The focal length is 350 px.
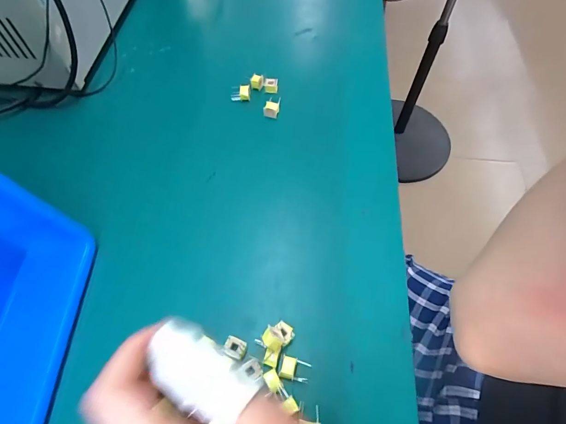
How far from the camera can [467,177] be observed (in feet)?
4.28

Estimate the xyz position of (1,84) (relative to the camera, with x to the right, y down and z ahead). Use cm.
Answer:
(-35.8, -16.2, 44.4)

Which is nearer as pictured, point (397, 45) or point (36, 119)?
point (36, 119)

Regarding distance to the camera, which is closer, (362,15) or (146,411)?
(146,411)

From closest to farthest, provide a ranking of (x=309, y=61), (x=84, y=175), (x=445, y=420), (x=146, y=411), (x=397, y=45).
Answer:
1. (x=146, y=411)
2. (x=445, y=420)
3. (x=84, y=175)
4. (x=309, y=61)
5. (x=397, y=45)

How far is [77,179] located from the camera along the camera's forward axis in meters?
0.40

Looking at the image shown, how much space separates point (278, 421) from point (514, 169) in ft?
4.67

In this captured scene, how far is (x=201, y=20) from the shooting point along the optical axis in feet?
2.11

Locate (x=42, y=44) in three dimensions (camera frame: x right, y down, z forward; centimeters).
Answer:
(-26.3, -18.3, 38.3)

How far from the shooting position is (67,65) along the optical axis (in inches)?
15.96

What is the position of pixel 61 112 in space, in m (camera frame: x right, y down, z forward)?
(-0.274, -0.122, 0.432)

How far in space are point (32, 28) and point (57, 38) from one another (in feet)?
0.08

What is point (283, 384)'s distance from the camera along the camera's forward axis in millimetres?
265

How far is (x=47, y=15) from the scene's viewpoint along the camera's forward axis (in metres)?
0.36

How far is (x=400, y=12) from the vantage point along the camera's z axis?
1.15 m

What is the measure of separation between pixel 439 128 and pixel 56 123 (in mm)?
1271

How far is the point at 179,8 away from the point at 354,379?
0.65 meters

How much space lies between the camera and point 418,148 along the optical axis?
1.29 m

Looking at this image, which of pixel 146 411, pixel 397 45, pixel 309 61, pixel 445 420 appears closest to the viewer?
pixel 146 411

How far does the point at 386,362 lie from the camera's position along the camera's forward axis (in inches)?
11.10

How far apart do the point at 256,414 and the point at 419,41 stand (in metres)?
1.34

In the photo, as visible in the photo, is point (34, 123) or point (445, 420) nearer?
point (445, 420)

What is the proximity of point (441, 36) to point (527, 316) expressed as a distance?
1.08m
